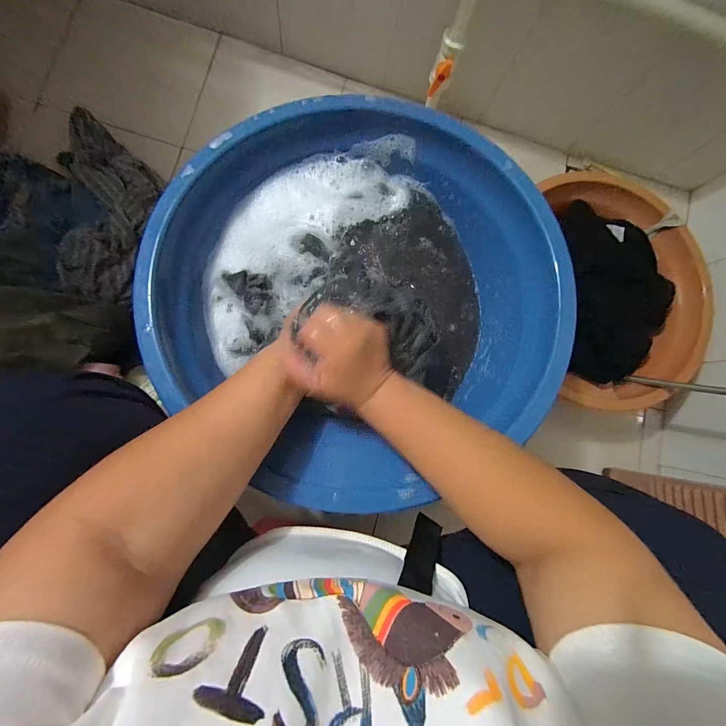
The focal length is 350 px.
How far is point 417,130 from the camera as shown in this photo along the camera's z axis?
0.458 metres

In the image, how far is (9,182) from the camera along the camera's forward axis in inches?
21.85

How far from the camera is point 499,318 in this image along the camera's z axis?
1.600ft

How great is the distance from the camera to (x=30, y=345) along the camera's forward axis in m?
0.523

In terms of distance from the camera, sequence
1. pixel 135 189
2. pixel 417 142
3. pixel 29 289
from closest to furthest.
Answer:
pixel 417 142
pixel 29 289
pixel 135 189

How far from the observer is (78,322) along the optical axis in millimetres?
572

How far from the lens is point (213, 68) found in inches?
31.84

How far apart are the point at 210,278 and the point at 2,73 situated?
30.65 inches

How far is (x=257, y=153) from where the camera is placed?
1.449 feet

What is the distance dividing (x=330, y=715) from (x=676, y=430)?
0.994m

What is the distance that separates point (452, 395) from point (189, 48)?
0.981m

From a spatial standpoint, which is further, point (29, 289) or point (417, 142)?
point (29, 289)

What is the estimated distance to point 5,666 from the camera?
14.3cm

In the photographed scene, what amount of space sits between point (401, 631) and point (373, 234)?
0.448m

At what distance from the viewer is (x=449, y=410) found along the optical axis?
0.336m

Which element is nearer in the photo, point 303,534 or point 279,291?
point 303,534

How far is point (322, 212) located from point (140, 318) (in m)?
0.263

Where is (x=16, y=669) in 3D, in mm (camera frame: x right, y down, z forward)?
(-144, 127, 144)

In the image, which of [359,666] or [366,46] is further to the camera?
[366,46]

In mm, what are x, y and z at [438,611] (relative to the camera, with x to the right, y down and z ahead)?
(46, 150, 209)

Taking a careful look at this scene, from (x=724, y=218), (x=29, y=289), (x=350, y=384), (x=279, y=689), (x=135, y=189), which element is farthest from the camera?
(x=724, y=218)

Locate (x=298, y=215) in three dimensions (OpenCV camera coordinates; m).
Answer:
(-0.088, -0.202, 0.476)

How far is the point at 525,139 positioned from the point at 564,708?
1102 mm
